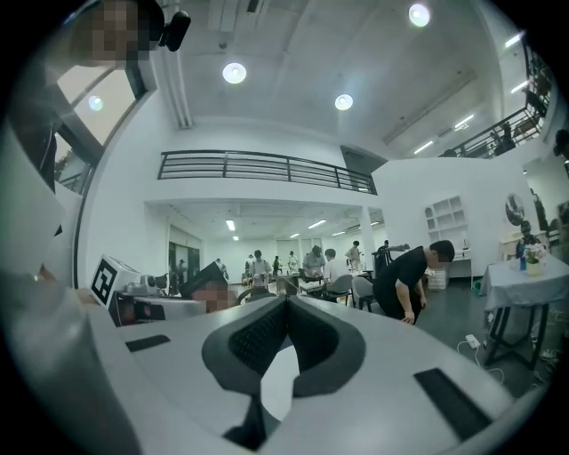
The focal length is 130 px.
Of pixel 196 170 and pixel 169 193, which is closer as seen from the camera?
pixel 169 193

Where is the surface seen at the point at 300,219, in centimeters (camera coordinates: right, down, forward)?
(60.3, -40.3, 520.6)

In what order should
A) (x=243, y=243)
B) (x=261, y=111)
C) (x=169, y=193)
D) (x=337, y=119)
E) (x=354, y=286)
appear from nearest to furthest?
(x=354, y=286) → (x=169, y=193) → (x=261, y=111) → (x=337, y=119) → (x=243, y=243)

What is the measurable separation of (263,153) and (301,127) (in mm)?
2029

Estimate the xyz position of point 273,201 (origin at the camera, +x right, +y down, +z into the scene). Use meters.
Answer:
(-0.275, -0.635, 2.980)

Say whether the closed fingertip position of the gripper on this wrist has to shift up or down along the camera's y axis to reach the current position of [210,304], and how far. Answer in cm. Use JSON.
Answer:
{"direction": "down", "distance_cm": 5.2}

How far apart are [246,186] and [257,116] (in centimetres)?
275.7

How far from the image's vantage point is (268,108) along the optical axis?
3.40m

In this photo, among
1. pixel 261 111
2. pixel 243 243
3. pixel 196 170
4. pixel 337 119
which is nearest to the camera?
pixel 196 170

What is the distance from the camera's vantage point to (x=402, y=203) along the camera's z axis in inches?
131.18

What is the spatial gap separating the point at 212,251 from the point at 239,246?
1351 mm

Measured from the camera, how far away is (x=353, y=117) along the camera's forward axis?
4111 millimetres

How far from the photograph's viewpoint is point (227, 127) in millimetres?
3430

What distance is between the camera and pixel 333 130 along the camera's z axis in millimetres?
4288

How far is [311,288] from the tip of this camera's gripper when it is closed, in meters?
3.02

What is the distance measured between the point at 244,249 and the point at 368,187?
6225mm

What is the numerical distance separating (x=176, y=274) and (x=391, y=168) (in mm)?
8397

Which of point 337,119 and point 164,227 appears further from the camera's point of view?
point 337,119

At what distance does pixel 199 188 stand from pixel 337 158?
461.2 cm

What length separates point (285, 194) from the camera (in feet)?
9.94

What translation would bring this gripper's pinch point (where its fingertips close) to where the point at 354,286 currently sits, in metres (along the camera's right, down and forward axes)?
(0.896, 0.688, 1.442)

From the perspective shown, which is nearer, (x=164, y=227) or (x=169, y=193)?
(x=169, y=193)

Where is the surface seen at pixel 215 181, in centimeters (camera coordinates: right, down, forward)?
(-153.1, -104.5, 265.4)

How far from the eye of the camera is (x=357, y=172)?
14.620 ft

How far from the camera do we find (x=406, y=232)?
3.19m

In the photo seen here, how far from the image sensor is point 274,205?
3913mm

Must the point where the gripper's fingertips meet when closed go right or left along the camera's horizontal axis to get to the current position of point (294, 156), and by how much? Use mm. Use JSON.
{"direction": "right", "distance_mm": 291}
